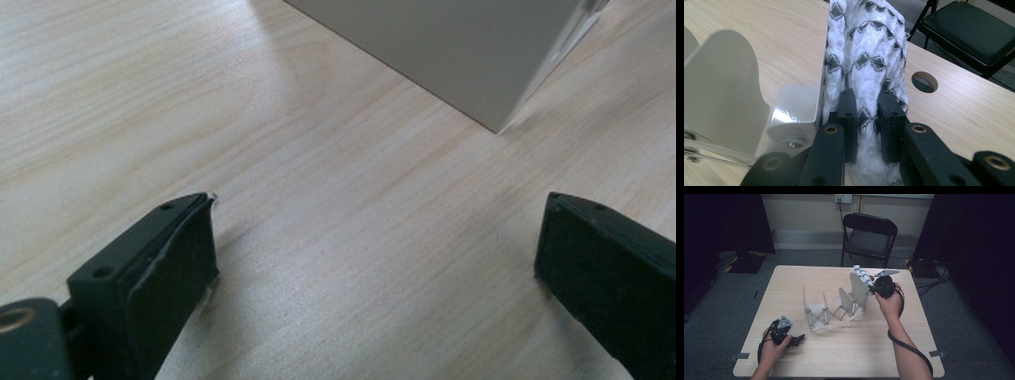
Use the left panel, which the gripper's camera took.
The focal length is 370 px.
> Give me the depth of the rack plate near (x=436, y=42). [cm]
11.3
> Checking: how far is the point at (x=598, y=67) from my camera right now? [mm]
137
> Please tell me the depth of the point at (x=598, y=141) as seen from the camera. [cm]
12.1
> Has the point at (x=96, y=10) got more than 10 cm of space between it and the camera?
Yes.
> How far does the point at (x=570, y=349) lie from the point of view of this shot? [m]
0.092
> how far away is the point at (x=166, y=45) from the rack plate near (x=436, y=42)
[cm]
10.1
